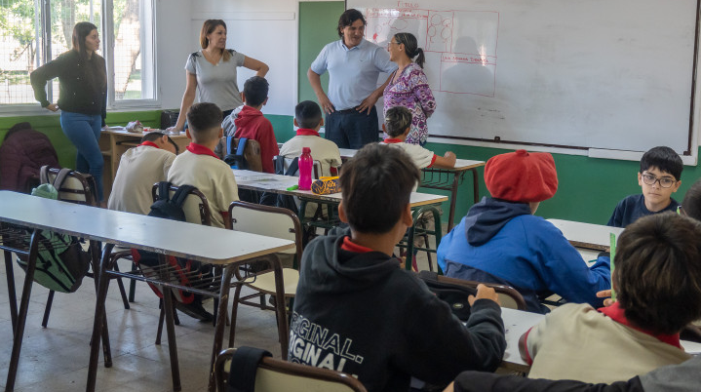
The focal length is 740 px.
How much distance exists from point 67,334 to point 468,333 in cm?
269

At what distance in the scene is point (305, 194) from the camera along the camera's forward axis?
3.76 metres

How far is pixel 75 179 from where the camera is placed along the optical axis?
360 cm

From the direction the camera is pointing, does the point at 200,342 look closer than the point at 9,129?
Yes

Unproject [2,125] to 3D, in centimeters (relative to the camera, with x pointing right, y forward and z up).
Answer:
(-296, 634, 60)

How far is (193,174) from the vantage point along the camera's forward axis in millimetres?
3387

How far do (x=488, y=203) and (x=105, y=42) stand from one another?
5824mm

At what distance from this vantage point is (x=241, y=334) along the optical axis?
145 inches

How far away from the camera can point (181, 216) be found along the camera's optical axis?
315cm

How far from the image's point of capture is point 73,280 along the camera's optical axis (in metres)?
3.16

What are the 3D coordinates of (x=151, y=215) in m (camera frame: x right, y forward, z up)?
(-0.84, 3.13, -0.08)

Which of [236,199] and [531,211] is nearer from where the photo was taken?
[531,211]

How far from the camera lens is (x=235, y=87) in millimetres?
6338

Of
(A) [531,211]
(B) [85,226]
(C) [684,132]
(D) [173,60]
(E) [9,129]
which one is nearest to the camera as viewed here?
(A) [531,211]

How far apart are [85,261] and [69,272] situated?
77 millimetres

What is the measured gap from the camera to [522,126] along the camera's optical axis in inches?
233

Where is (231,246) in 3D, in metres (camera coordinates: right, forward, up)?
(-0.40, 2.53, -0.17)

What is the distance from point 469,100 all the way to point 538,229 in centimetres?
408

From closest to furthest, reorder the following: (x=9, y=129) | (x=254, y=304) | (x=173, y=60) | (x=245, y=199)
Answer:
(x=254, y=304) < (x=245, y=199) < (x=9, y=129) < (x=173, y=60)

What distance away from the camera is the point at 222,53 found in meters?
6.21

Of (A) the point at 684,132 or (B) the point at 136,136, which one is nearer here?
(A) the point at 684,132

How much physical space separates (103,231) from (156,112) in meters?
5.21

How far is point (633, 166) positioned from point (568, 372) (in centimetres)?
457
